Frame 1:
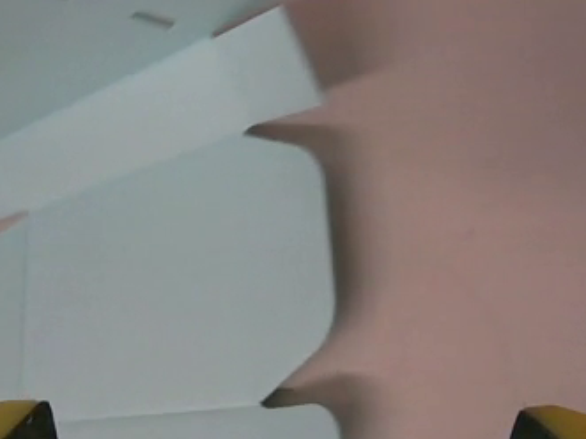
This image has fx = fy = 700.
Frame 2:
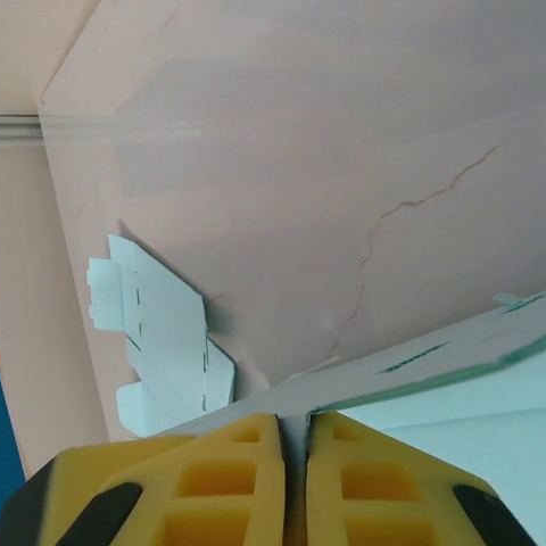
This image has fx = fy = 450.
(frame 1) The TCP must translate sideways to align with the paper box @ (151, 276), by 0.054 m left.
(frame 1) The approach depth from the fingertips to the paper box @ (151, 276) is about 0.175 m.
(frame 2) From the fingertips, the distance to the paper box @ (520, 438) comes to 0.123 m.
